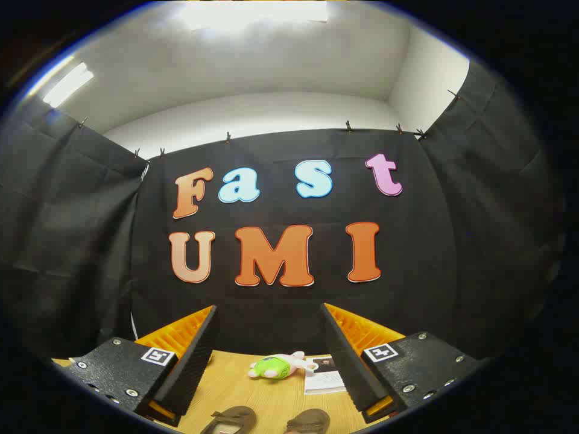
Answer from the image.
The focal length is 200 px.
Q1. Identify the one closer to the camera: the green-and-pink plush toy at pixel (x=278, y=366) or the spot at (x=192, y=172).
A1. the green-and-pink plush toy at pixel (x=278, y=366)

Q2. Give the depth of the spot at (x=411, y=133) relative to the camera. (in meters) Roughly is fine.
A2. 1.13 meters

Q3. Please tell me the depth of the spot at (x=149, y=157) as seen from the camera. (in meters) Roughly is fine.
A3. 1.33 meters

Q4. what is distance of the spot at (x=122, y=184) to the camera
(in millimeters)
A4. 975 millimeters

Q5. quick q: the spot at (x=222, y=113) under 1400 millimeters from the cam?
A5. no

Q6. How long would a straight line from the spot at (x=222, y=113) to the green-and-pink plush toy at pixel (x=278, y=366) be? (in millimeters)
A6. 2420 millimeters

